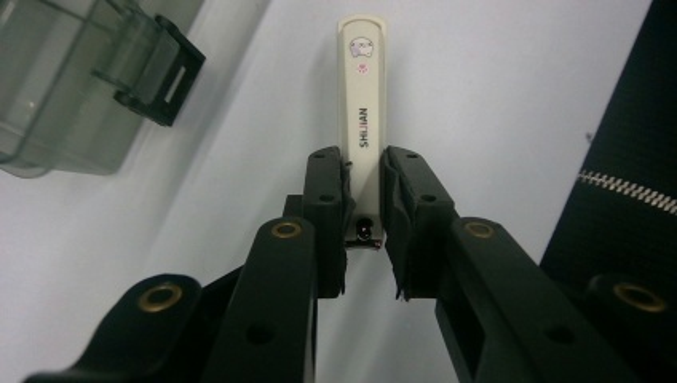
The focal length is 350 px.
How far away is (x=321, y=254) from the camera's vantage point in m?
0.077

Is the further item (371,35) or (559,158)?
(559,158)

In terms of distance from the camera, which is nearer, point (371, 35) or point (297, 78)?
point (371, 35)

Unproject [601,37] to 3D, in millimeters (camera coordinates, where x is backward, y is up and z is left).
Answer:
(-126, 57, -97)

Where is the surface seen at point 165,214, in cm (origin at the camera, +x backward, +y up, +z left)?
(-12.1, -0.8, 6.0)

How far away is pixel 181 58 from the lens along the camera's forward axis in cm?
10.6

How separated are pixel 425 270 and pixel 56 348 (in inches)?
5.03

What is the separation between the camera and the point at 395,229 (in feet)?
0.287

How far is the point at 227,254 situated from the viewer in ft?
0.395

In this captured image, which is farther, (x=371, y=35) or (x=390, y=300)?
(x=390, y=300)

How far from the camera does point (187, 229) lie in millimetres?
120

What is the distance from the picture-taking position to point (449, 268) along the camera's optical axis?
0.247ft

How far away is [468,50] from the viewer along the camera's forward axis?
0.411ft

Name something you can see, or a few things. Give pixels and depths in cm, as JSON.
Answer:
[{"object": "cream nail clipper", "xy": [363, 104], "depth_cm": 9.4}]

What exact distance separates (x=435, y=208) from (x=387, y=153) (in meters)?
0.030

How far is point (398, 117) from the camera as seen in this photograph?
123mm

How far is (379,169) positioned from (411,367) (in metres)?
0.073

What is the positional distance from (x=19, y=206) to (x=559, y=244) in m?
0.197
